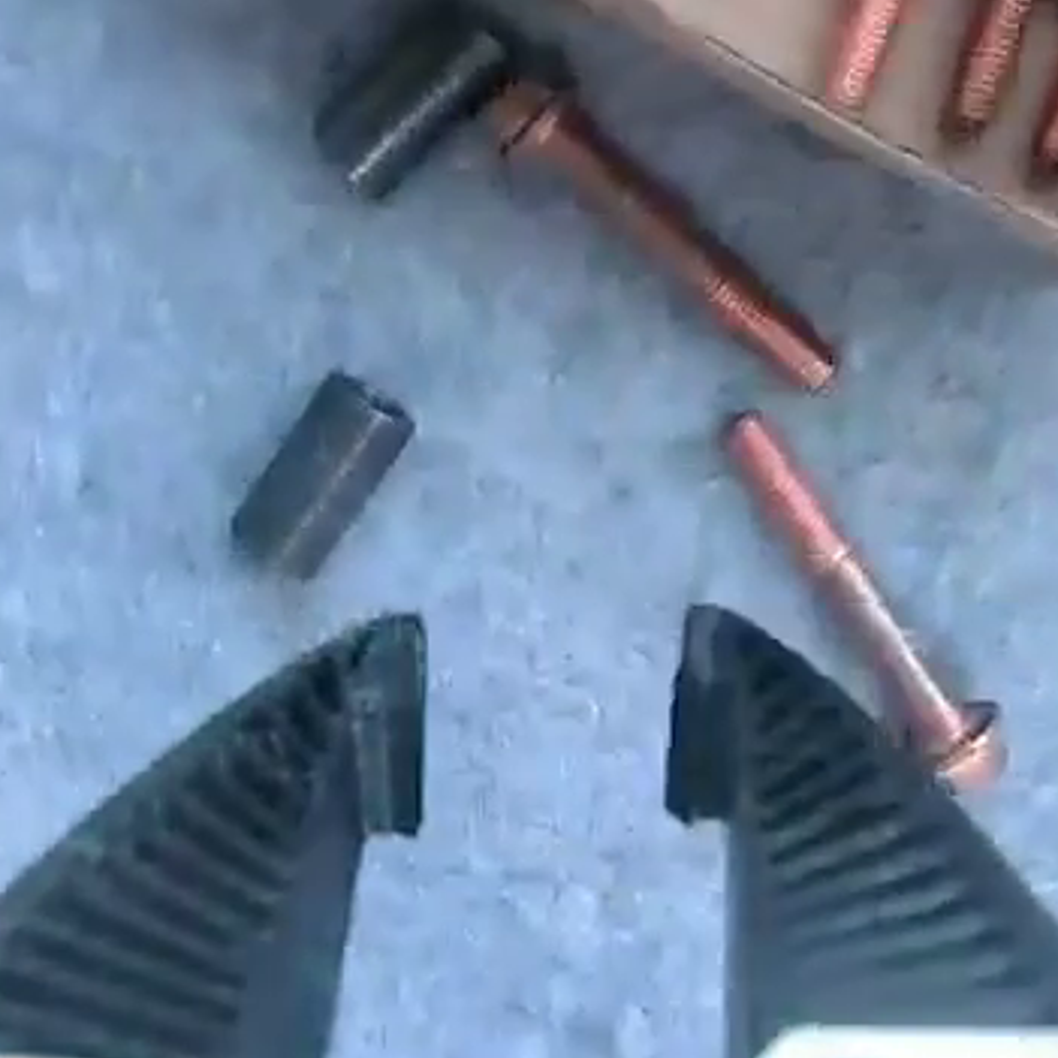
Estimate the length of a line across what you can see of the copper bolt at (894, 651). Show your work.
Physical size: about 7.7 cm
Edge pixels: (723, 440), (997, 777)
Size in the image = sqrt((997 - 723)^2 + (777 - 440)^2) = 434 px
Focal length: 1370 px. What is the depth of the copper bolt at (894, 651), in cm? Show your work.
Distance = focal length * physical size / size in the image = 1370 * 7.7 / 434 = 24.3 cm
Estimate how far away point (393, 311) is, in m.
0.247
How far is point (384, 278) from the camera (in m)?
0.247
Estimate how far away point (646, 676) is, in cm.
25.0
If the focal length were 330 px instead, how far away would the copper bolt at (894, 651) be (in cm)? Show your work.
Distance = focal length * physical size / size in the image = 330 * 7.7 / 434 = 5.9 cm
